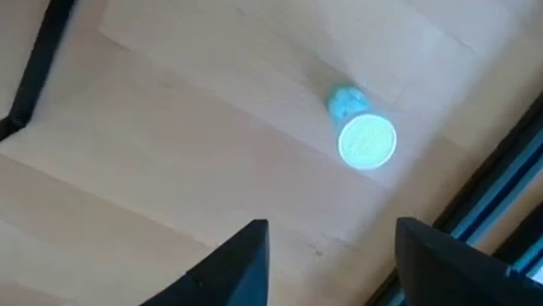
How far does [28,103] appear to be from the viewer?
0.772ft

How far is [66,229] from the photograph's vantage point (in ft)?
0.883

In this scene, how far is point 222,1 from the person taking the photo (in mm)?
215

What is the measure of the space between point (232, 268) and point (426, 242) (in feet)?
0.137

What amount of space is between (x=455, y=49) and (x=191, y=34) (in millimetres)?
145

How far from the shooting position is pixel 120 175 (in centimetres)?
25.3

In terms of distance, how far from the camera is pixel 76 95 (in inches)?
9.23

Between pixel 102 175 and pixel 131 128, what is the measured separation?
0.122ft

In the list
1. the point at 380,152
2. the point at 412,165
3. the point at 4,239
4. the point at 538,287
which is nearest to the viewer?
the point at 538,287

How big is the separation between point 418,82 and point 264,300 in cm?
17.5

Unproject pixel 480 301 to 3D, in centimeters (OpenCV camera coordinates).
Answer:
(3.4, 2.4, 6.2)

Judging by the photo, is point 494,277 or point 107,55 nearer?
point 494,277

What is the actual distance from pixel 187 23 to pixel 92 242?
157 mm

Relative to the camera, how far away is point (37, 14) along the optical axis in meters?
0.218

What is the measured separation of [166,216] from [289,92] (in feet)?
0.372

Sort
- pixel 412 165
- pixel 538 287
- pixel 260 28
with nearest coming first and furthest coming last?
pixel 538 287
pixel 260 28
pixel 412 165

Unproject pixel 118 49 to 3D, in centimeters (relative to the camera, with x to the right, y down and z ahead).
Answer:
(-8.3, -5.6, 22.5)

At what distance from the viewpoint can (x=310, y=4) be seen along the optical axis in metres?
0.214

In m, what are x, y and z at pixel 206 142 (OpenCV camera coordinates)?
(-0.038, -0.006, 0.245)

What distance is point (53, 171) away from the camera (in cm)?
25.3

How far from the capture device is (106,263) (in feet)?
0.916

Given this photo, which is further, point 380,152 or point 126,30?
point 126,30
